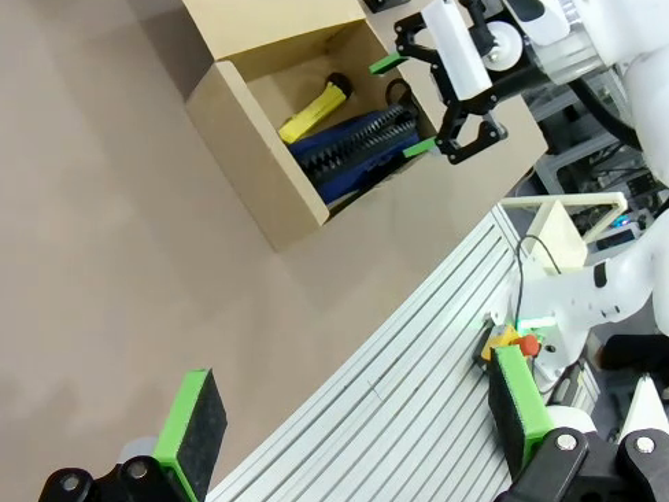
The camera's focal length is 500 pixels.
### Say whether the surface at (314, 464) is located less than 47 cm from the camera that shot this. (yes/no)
No.

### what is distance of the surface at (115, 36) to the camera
45.7 cm.

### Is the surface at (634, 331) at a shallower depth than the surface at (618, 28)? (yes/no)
No.

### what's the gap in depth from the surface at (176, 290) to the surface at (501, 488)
37.3 cm.

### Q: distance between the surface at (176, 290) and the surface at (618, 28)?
44.7 cm.

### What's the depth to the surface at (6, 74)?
37.7 cm.

